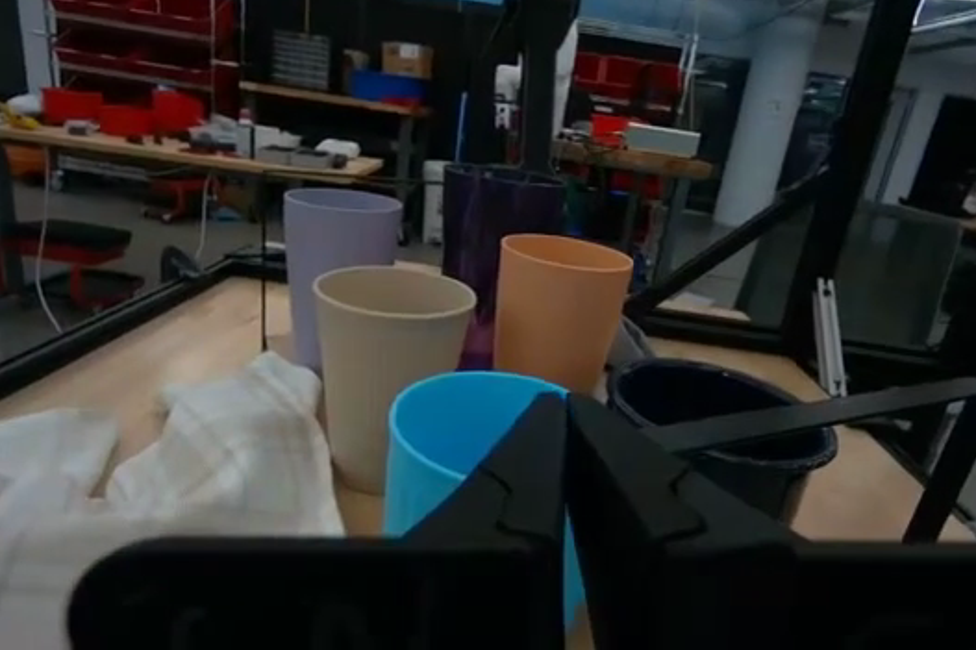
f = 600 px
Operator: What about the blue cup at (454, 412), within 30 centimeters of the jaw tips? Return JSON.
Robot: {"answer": true}
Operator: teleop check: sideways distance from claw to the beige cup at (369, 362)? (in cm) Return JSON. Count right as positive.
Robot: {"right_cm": -8.3}
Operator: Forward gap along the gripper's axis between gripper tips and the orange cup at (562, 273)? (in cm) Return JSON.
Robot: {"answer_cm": 21.0}
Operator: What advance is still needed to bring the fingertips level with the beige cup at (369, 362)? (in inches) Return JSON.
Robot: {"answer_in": 6.7}
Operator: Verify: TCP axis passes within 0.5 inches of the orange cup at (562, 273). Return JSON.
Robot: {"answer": false}
